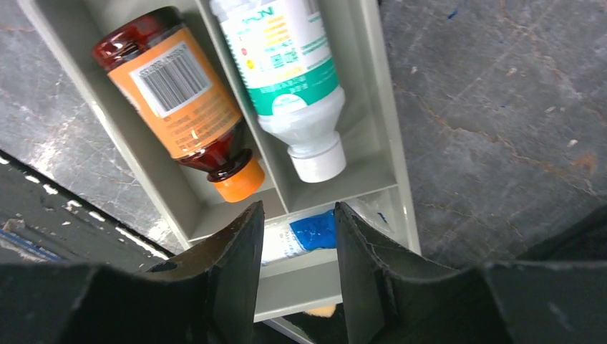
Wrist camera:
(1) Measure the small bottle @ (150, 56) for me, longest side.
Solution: 98 mm.
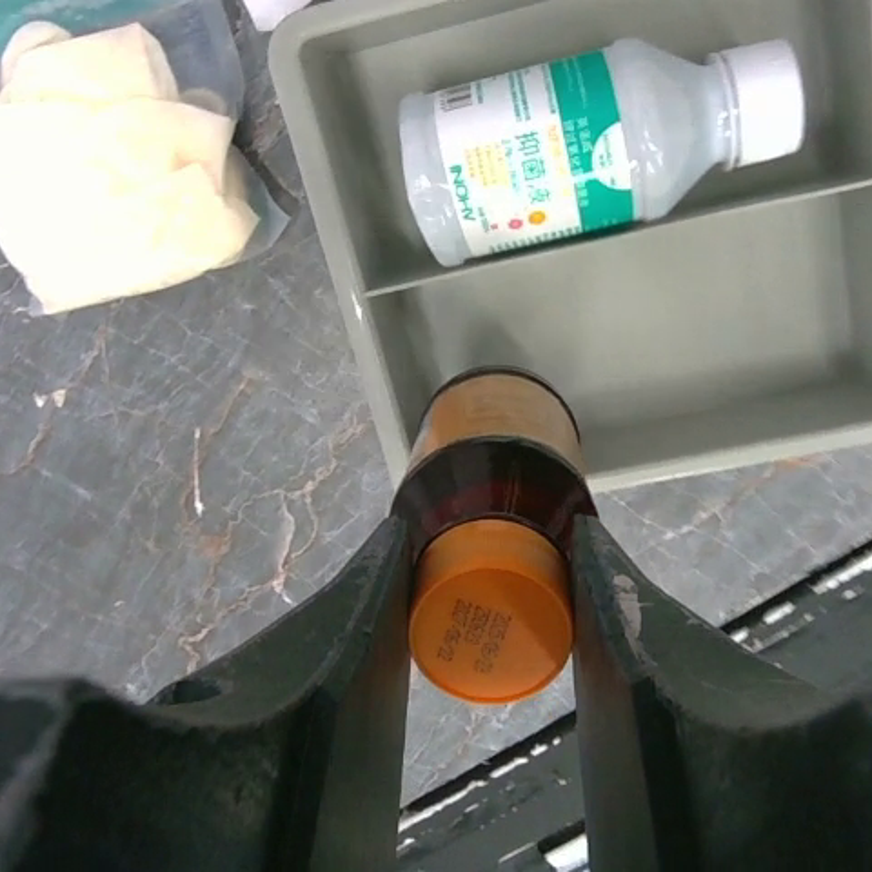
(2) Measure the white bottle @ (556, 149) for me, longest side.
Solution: 99 mm.
